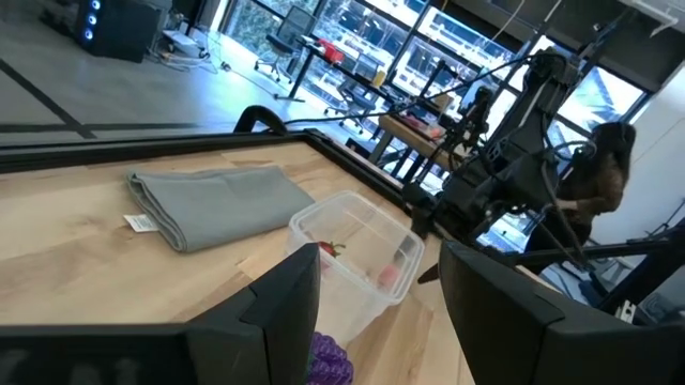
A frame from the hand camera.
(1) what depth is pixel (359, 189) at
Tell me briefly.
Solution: Maybe 29.2 in.
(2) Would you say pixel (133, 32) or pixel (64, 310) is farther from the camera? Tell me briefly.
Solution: pixel (133, 32)
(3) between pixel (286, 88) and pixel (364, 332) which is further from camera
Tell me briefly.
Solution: Pixel (286, 88), I'd say.
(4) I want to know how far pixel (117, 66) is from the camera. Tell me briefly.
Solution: 107.4 in from the camera.
